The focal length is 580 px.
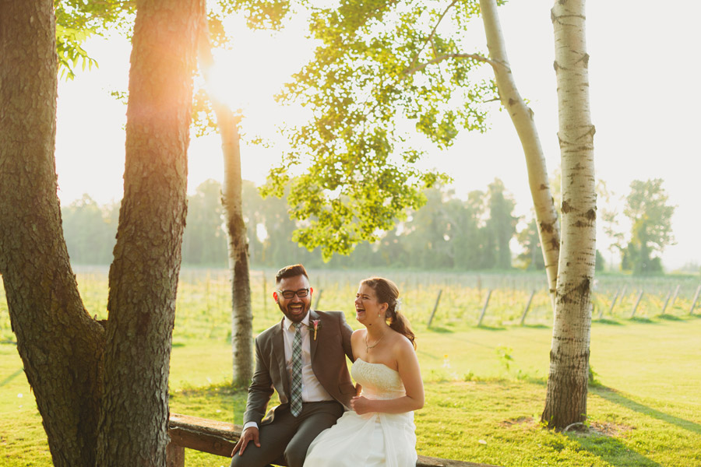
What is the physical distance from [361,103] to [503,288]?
2601 centimetres

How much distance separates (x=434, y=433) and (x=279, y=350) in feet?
10.7

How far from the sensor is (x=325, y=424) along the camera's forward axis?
3838 mm

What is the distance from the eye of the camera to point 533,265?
73.1m

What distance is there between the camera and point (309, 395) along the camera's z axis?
401 centimetres

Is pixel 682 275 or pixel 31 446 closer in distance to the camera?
pixel 31 446

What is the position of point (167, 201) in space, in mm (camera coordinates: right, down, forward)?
(-941, -162, 2998)

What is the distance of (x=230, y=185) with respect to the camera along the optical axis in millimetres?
9070

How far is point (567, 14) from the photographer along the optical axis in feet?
20.3

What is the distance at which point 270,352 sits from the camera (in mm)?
4137

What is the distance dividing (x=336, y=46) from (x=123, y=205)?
21.1 feet

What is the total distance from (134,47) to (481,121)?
7919 millimetres

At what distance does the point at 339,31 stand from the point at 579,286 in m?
5.10

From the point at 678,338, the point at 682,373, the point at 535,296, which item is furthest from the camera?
the point at 535,296

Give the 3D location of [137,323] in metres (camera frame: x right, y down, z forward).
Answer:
(-1.08, 0.46, 2.97)

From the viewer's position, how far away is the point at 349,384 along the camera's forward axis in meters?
4.06

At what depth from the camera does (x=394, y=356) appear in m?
3.71

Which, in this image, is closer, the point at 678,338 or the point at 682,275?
the point at 678,338

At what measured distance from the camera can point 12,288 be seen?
3.02 meters

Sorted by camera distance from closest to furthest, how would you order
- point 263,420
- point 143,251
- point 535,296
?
point 143,251
point 263,420
point 535,296

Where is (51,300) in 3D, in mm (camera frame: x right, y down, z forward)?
(-1571, 350, 3072)

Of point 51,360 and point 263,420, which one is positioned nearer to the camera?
point 51,360

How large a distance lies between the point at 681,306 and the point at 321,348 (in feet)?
95.0
